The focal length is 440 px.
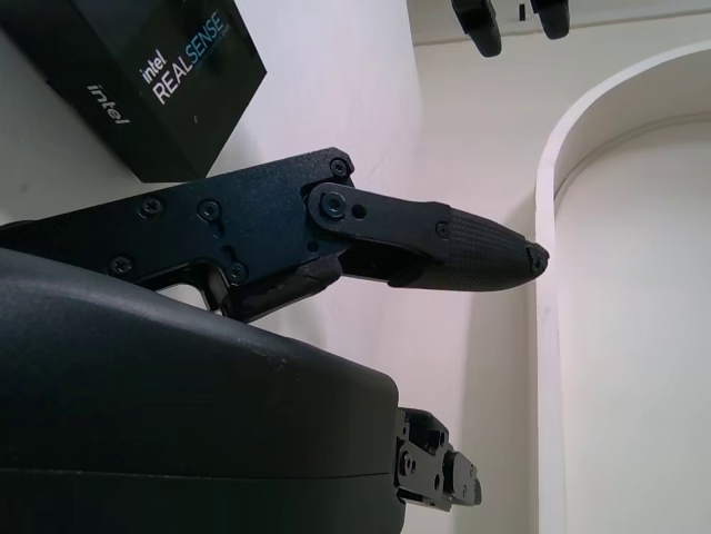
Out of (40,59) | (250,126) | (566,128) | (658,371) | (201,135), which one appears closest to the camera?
(40,59)

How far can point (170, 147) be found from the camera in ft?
0.694

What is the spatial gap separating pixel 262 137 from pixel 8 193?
229mm

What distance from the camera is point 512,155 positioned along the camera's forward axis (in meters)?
1.102

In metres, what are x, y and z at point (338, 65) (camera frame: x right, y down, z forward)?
(-0.033, -0.259, 0.555)

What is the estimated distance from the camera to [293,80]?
0.438 meters

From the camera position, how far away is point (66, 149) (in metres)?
0.209

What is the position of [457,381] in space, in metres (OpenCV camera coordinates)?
(0.175, 0.213, 0.822)

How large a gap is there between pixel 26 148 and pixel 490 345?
786 mm

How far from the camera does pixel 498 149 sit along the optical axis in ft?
3.682

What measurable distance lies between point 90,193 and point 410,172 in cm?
94.5

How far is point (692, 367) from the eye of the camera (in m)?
0.725

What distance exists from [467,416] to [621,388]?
0.872 feet

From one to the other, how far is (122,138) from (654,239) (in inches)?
37.80

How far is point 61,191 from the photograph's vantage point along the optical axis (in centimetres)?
20.7

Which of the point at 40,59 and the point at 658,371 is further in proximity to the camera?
the point at 658,371

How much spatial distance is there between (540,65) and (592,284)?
2.350 feet

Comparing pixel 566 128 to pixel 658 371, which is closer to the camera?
pixel 658 371

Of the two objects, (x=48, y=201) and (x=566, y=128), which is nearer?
(x=48, y=201)

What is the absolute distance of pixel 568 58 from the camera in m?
1.213

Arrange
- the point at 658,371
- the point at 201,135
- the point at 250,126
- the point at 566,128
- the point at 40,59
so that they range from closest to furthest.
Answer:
the point at 40,59 → the point at 201,135 → the point at 250,126 → the point at 658,371 → the point at 566,128

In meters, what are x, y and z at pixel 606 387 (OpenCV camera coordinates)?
(0.417, 0.206, 0.747)

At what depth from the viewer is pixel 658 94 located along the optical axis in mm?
941
